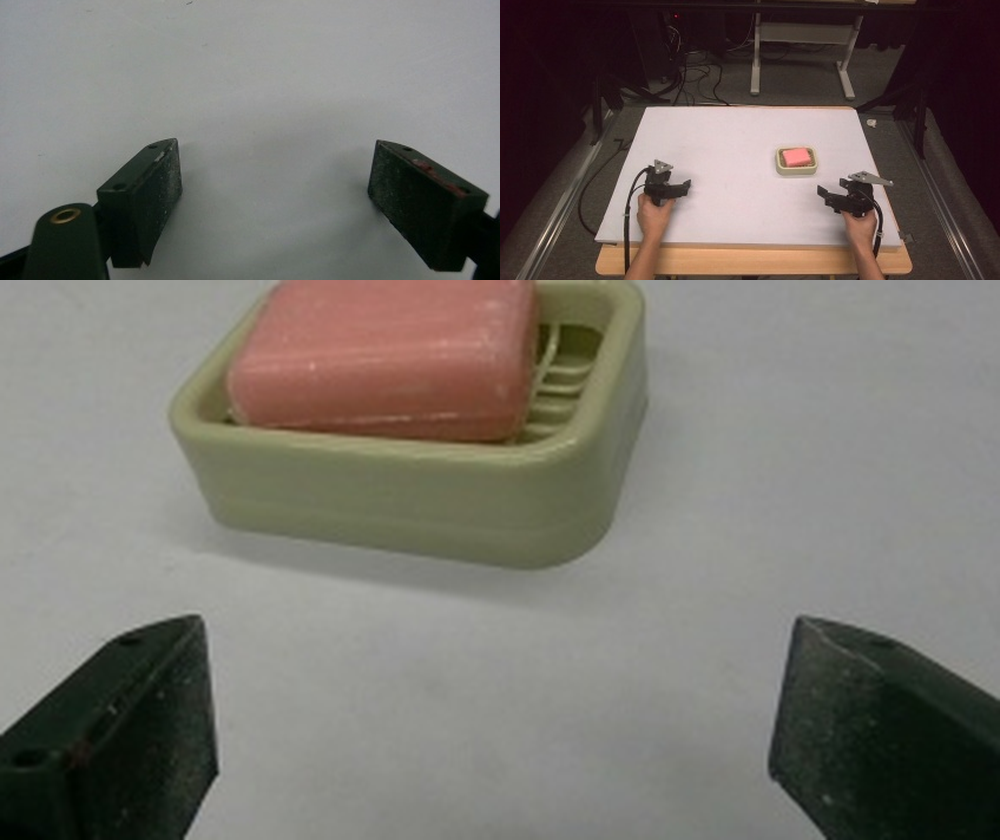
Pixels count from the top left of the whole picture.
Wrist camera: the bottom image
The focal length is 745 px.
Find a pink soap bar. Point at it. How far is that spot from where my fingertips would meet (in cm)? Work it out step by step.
Where the fingertips would meet: at (490, 674), depth ≈ 11.2 cm
Pink soap bar: at (390, 342), depth ≈ 18.0 cm
Forward = object depth - fingertip depth = 18.0 - 11.2 = 6.8 cm
Right of the fingertips ≈ -1.9 cm
Down from the fingertips ≈ -7.7 cm
Distance = sqrt(forward^2 + right^2 + down^2) = sqrt(6.8^2 + (-1.9)^2 + (-7.7)^2) = 10.4 cm
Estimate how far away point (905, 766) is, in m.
0.076
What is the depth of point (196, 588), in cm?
20.7
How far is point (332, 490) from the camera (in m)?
0.190
